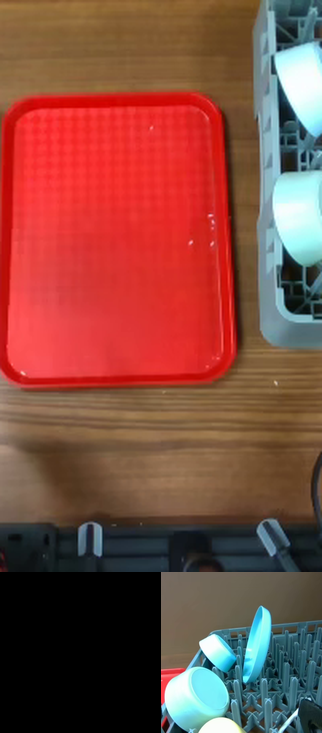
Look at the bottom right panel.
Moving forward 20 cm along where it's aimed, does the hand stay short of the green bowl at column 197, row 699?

No

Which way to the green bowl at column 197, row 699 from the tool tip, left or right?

I'd say left.

